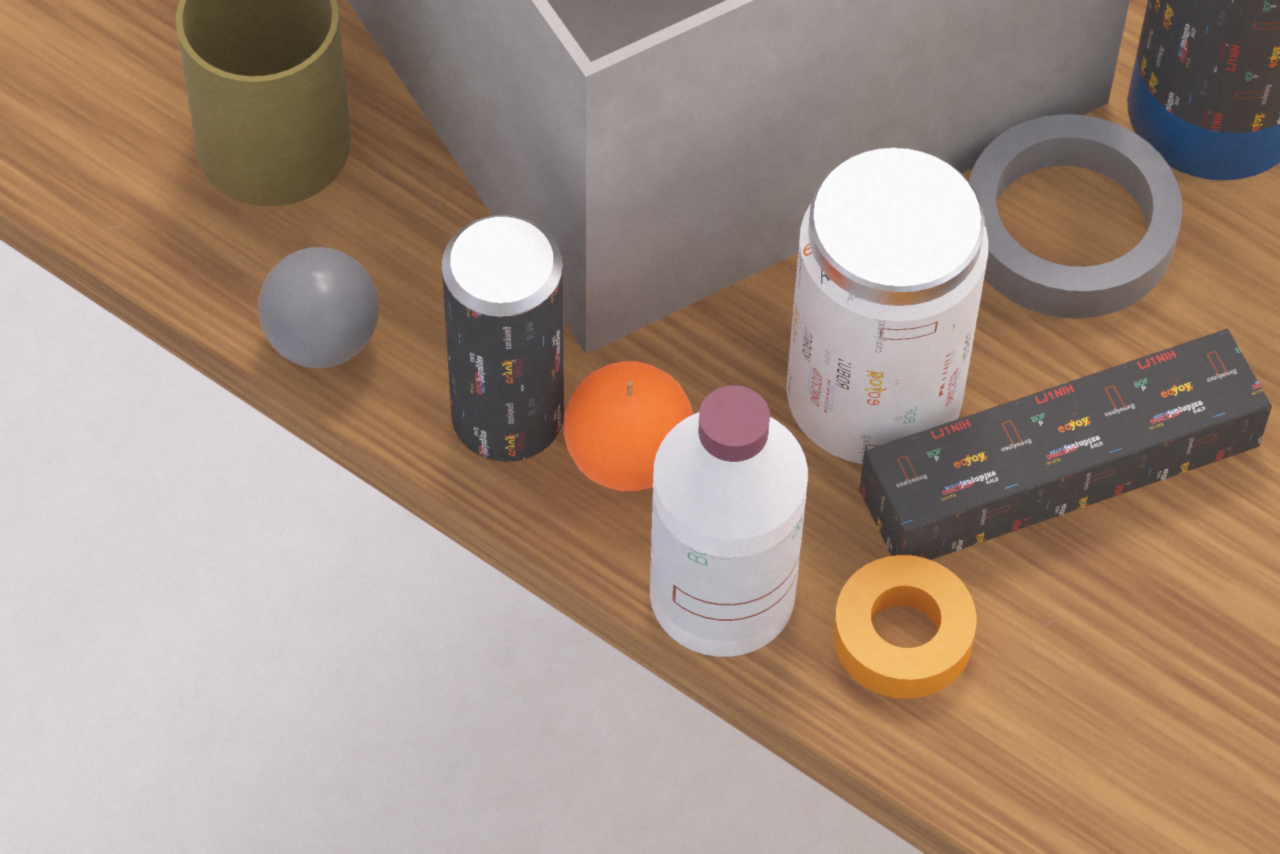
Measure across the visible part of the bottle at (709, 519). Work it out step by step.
Real size ≈ 6.5 cm
Edge pixels: (652, 516), (802, 525)
Apparent size = √((802 - 652)² + (525 - 516)²) = 150 px
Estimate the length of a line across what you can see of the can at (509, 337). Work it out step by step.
Real size ≈ 5.2 cm
Edge pixels: (446, 339), (562, 337)
Apparent size = √((562 - 446)² + (339 - 337)²) = 116 px
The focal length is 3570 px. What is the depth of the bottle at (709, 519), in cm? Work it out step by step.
Depth = focal length · real size / apparent size = 3570 · 6.5 / 150 = 154.7 cm
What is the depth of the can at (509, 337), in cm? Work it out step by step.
Depth = focal length · real size / apparent size = 3570 · 5.2 / 116 = 160.0 cm
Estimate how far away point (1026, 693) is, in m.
1.610
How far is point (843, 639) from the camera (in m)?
1.601
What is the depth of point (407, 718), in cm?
260.0
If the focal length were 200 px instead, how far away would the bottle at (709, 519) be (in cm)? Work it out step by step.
Depth = focal length · real size / apparent size = 200 · 6.5 / 150 = 8.7 cm
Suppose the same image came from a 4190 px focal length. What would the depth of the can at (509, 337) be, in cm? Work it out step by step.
Depth = focal length · real size / apparent size = 4190 · 5.2 / 116 = 187.8 cm
